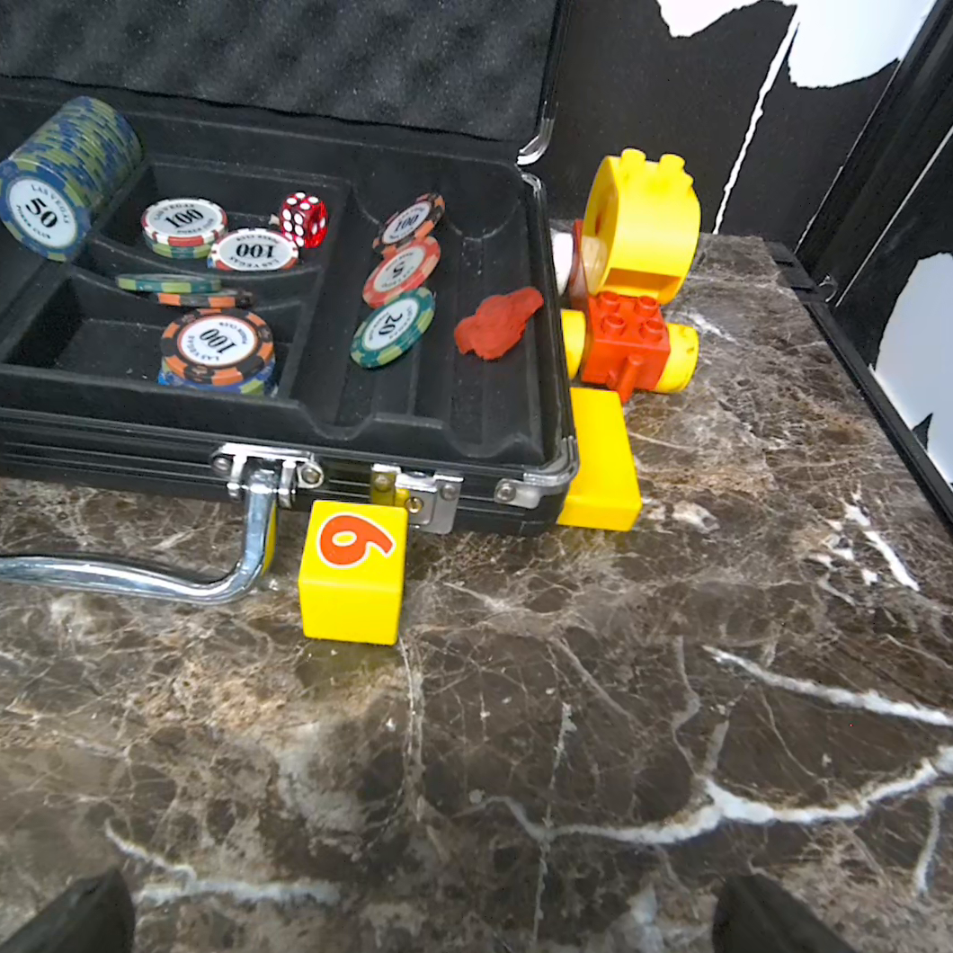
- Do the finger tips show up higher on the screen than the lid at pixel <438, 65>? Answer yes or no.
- No.
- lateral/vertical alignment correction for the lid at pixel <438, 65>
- 0.3 inches right, 6.0 inches up.
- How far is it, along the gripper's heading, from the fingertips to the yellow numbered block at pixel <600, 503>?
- Around 4.9 inches.
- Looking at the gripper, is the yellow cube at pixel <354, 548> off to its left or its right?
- Left.
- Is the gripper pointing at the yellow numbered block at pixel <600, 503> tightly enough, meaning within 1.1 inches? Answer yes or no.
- No.
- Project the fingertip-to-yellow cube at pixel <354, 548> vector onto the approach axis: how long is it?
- Around 3.3 inches.
